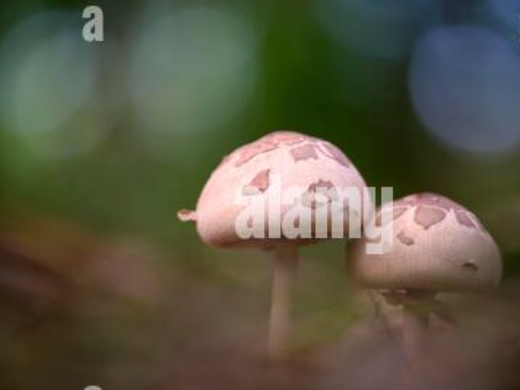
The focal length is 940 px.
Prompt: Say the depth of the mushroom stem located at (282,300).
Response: Approximately 35.1 cm.

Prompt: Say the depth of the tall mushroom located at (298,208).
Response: Approximately 31.9 cm.

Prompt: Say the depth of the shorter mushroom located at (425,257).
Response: Approximately 33.1 cm.

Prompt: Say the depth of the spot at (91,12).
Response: Approximately 36.8 cm.

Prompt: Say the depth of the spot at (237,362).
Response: Approximately 34.4 cm.

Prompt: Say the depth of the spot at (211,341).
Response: Approximately 35.1 cm.

